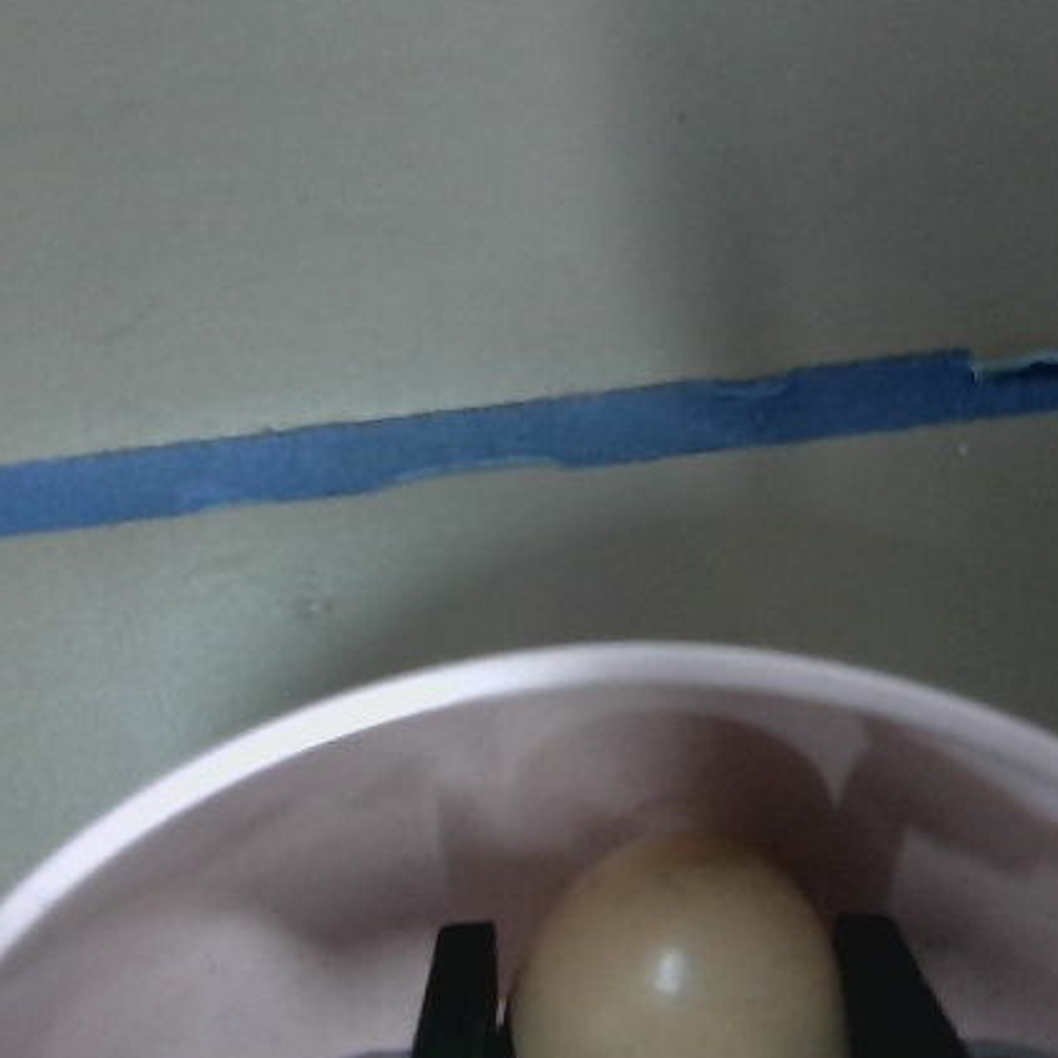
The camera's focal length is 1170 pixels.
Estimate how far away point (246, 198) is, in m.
0.16
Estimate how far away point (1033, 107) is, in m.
0.16
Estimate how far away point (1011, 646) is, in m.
0.16
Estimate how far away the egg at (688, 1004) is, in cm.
13.8
